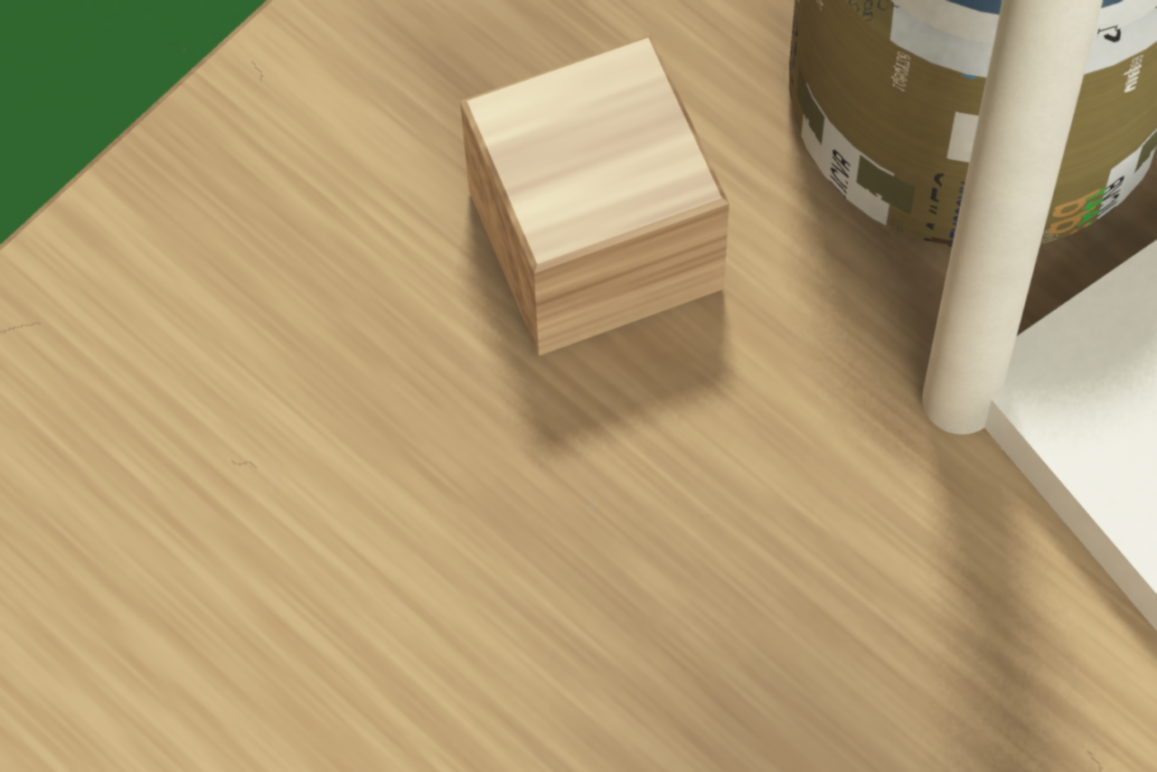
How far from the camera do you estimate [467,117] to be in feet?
2.198

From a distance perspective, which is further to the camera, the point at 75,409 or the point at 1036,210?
the point at 75,409

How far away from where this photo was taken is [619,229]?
65.8cm

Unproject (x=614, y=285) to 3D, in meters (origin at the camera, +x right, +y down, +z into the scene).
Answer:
(0.007, -0.021, 0.675)

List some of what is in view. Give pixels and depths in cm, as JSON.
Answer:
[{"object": "block", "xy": [596, 193], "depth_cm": 66.1}]

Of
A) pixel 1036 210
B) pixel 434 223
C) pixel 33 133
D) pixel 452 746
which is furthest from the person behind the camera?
pixel 33 133

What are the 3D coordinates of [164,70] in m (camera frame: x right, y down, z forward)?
(-0.210, -0.160, 1.671)

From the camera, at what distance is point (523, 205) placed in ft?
2.167

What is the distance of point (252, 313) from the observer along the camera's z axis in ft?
2.290

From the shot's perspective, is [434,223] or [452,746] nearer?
[452,746]

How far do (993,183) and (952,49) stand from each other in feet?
0.173

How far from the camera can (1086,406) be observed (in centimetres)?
67.0

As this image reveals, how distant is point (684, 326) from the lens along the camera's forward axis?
2.282 feet

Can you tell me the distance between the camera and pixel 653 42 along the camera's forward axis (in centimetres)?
67.6

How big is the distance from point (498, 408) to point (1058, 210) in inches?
4.85

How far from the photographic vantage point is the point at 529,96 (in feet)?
2.200

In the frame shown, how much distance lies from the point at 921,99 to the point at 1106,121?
3.8 cm
